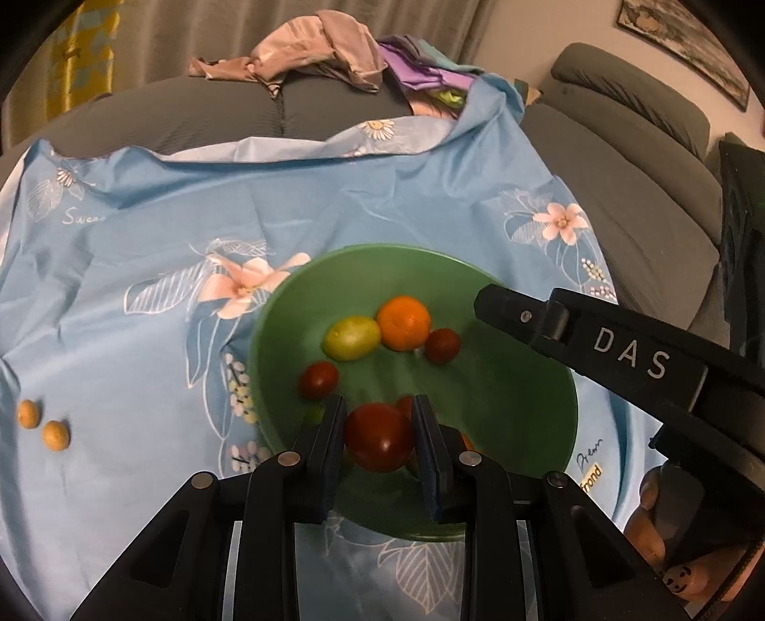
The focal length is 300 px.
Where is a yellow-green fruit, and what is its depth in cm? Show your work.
Position in the image: (352, 337)
Opposite edges: (324, 352), (377, 325)
Size in the image = sqrt((377 - 324)**2 + (352 - 325)**2) = 59 px
Actual size ~ 4.6 cm
Distance = focal length * actual size / size in the image = 300 * 4.6 / 59 = 23.4 cm
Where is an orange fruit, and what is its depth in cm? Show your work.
Position in the image: (402, 317)
Opposite edges: (398, 297), (411, 350)
Size in the image = sqrt((411 - 398)**2 + (350 - 297)**2) = 55 px
Actual size ~ 4.4 cm
Distance = focal length * actual size / size in the image = 300 * 4.4 / 55 = 24.0 cm
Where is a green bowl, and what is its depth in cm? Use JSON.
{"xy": [514, 400], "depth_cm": 21.3}
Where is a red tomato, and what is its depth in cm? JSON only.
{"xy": [378, 432], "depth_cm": 10.3}
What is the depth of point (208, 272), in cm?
21.8
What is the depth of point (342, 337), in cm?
21.7
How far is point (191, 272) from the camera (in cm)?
21.5
